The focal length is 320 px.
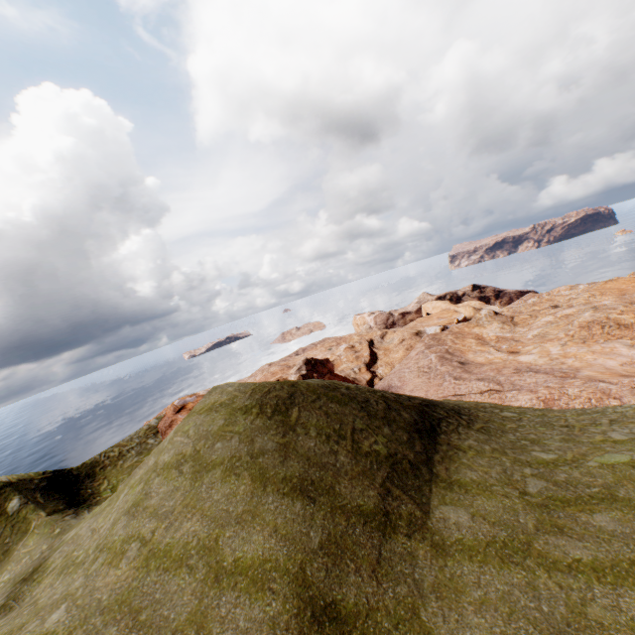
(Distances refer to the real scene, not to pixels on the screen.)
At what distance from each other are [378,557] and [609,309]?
42.6 metres

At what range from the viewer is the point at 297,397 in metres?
16.6

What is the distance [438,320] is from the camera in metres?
71.5

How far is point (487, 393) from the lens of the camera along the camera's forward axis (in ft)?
96.4

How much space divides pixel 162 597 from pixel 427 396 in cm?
3175

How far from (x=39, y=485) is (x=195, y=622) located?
25163mm

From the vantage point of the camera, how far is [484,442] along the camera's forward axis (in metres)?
16.2

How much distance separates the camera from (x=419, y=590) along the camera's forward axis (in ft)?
28.4

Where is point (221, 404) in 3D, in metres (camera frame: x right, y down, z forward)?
(-5.02, 4.55, 16.64)

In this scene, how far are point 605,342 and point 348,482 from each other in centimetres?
3387

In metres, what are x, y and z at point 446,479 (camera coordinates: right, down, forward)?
(5.26, 6.59, 12.90)

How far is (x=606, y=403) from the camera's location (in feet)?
72.3

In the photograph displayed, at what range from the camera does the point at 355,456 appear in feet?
43.8

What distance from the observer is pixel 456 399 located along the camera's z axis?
31.5 m

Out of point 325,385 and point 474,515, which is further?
point 325,385

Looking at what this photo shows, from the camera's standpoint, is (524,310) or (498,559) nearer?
(498,559)

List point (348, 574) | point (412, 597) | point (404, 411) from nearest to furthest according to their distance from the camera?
1. point (412, 597)
2. point (348, 574)
3. point (404, 411)

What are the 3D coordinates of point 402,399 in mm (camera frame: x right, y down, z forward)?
(5294, 5108, 19812)

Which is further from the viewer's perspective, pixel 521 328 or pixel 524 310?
pixel 524 310

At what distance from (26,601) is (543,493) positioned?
21095mm

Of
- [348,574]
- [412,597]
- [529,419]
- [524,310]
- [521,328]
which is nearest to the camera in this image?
[412,597]

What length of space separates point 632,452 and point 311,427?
14.1 metres

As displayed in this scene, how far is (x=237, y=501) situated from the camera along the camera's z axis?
11.5 meters
